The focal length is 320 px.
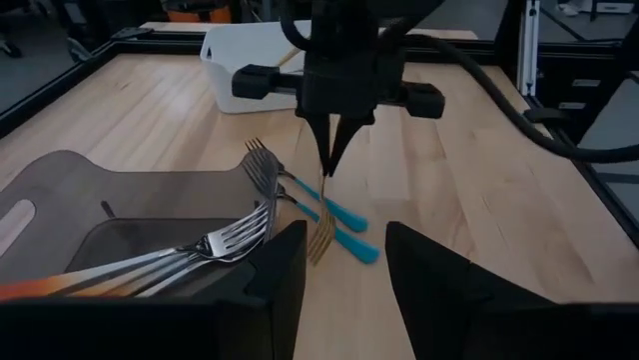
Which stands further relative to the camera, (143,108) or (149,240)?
(143,108)

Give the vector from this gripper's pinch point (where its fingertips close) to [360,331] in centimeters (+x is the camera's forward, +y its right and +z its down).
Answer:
(12.8, 1.9, 9.0)

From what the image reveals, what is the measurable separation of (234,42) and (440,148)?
13.02 inches

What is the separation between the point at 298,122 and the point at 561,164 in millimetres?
329

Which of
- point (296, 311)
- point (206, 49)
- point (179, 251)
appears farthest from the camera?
point (206, 49)

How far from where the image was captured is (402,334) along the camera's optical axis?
0.24 m

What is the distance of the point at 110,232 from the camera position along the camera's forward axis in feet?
0.99

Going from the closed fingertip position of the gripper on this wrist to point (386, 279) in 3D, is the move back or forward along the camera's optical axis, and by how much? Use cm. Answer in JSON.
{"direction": "forward", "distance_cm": 16.0}

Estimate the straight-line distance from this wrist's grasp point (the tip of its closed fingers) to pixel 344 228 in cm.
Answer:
20.1

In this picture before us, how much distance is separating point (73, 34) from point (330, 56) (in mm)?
3279

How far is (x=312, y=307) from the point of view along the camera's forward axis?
0.25m

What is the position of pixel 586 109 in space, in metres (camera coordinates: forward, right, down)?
(0.605, 0.502, -0.141)

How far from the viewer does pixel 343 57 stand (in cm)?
21.7

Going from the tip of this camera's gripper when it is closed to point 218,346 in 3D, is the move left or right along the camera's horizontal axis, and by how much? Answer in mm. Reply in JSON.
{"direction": "left", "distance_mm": 22}

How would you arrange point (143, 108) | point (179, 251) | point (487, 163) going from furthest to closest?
point (143, 108) > point (487, 163) > point (179, 251)

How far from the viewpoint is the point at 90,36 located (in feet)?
8.45

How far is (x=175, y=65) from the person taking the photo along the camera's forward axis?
1.897 feet

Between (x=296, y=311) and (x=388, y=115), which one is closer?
(x=296, y=311)

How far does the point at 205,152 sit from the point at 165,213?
0.10 metres

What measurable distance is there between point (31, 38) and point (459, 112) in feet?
13.57

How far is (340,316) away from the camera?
0.808 feet

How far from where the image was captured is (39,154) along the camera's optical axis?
0.39m

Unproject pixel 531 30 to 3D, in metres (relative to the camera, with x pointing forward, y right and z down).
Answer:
(0.507, 0.333, -0.243)

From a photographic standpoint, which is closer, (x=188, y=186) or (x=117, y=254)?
(x=117, y=254)

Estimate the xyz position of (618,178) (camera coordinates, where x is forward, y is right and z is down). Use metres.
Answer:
(1.625, 1.509, -0.028)

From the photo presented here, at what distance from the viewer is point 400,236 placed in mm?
91

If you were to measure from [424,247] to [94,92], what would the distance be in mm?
595
